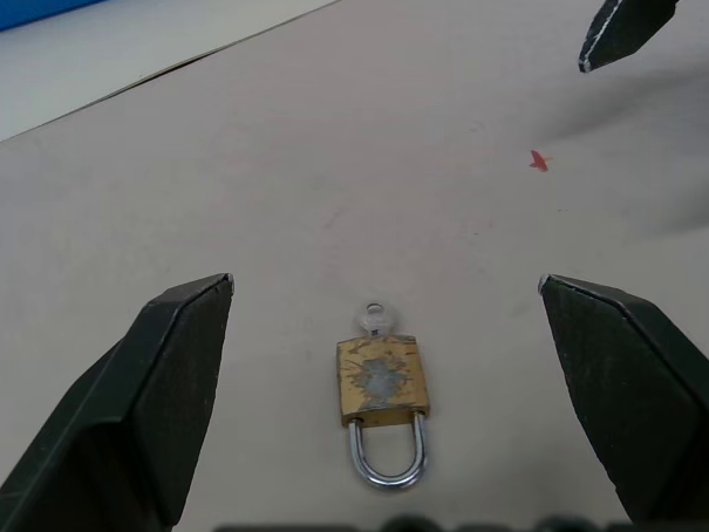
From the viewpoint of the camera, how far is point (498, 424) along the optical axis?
0.386 feet

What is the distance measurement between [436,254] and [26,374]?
0.439 feet

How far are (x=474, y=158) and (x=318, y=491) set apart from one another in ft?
0.497

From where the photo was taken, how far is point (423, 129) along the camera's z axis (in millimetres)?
220

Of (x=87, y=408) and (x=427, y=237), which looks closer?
(x=87, y=408)

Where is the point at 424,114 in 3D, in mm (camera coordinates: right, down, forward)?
(35, -75, 229)

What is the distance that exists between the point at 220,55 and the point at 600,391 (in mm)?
289

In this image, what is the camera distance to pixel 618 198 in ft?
0.595

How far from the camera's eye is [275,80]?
0.260 metres

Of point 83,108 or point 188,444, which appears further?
point 83,108

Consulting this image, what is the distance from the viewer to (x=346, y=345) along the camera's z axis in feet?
0.427

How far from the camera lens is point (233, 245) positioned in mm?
169

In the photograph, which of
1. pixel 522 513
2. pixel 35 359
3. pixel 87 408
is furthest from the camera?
pixel 35 359

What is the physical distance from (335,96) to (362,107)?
19 millimetres

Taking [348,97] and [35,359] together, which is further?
[348,97]

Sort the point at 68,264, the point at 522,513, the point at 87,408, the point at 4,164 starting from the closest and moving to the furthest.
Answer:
the point at 87,408 < the point at 522,513 < the point at 68,264 < the point at 4,164

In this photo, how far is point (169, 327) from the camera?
7.1cm

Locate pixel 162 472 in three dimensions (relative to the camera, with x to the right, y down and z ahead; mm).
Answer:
(-28, 30, 65)

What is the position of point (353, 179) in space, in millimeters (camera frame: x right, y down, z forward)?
(-1, -36, 195)

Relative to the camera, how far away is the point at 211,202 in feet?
0.614

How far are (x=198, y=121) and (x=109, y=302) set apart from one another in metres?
0.118

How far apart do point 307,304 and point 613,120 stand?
0.176m

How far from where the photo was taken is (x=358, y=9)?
33.3 centimetres
